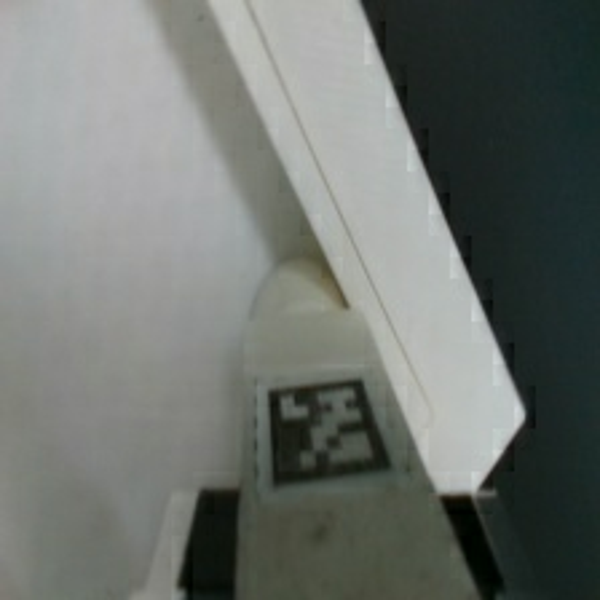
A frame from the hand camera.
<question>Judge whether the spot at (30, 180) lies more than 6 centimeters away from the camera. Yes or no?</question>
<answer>Yes</answer>
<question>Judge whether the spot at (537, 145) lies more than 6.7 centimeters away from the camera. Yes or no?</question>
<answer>Yes</answer>
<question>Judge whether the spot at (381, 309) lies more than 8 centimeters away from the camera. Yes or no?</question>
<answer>Yes</answer>
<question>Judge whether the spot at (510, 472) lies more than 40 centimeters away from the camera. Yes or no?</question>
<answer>No</answer>
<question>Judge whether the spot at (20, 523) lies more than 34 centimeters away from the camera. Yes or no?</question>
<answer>No</answer>
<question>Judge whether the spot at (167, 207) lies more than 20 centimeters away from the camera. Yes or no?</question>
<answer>No</answer>
